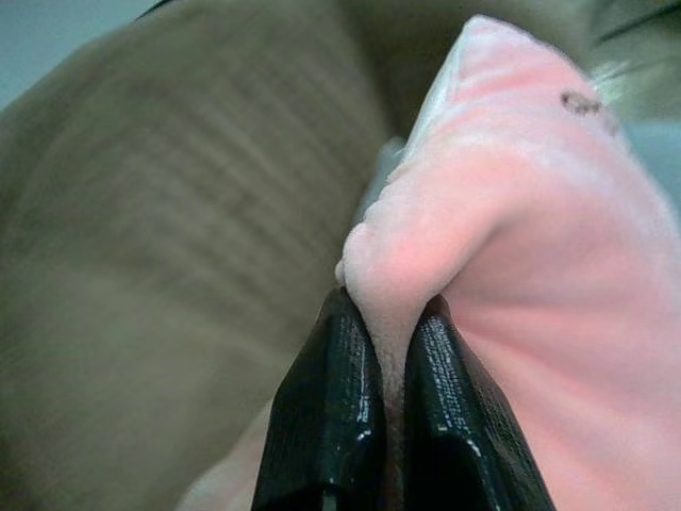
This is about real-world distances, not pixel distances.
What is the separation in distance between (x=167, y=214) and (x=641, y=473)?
37.8 centimetres

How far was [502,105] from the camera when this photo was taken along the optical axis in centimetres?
14.5

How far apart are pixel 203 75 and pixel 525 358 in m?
0.452

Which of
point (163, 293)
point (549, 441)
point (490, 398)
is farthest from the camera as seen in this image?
point (163, 293)

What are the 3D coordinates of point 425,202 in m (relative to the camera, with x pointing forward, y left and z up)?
(0.091, -0.017, 0.011)

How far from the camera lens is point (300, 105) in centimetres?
50.9

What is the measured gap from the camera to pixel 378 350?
0.240 feet

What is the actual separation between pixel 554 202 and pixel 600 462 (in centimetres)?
6.0

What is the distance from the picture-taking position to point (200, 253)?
398 millimetres

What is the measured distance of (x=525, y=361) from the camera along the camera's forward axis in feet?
0.341

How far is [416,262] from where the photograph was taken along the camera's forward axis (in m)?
0.078

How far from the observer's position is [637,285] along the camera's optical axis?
117 mm

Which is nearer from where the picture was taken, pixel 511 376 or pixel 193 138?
pixel 511 376

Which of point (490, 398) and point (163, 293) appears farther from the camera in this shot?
point (163, 293)

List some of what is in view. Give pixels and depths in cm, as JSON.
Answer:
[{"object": "pink pillow", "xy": [510, 257], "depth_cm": 10.2}]

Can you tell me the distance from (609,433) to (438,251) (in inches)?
2.51

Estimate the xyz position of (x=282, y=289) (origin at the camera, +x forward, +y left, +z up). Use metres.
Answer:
(0.452, 0.063, -0.037)

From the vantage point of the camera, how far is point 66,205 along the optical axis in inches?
13.92
